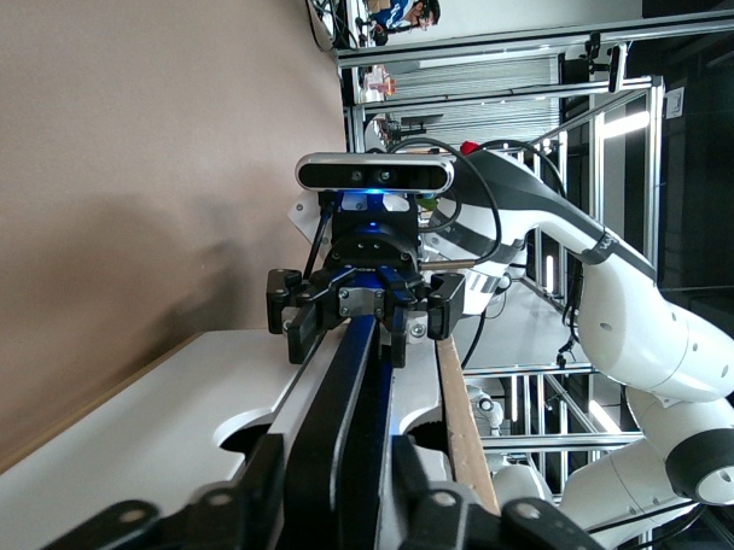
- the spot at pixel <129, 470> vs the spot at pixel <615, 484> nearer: The spot at pixel <129, 470>.
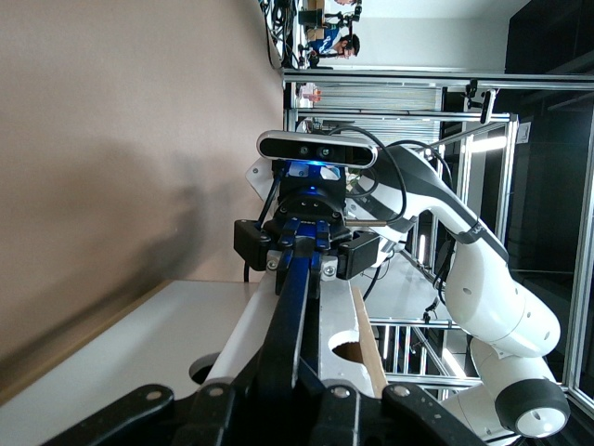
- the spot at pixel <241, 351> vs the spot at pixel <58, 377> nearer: The spot at pixel <241, 351>.
